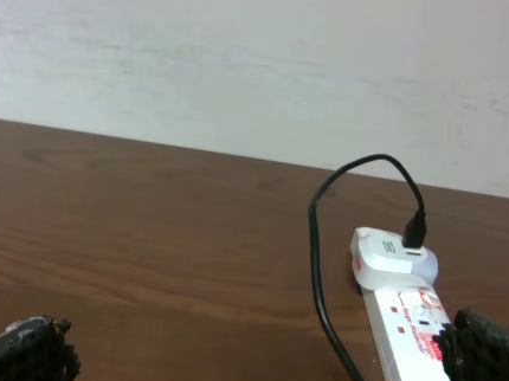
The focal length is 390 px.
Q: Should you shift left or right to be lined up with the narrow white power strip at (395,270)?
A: right
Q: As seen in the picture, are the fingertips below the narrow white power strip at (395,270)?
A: yes
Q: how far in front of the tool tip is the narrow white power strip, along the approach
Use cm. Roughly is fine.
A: about 22cm
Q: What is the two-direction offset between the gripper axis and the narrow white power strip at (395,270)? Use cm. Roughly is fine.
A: right 13cm; down 12cm
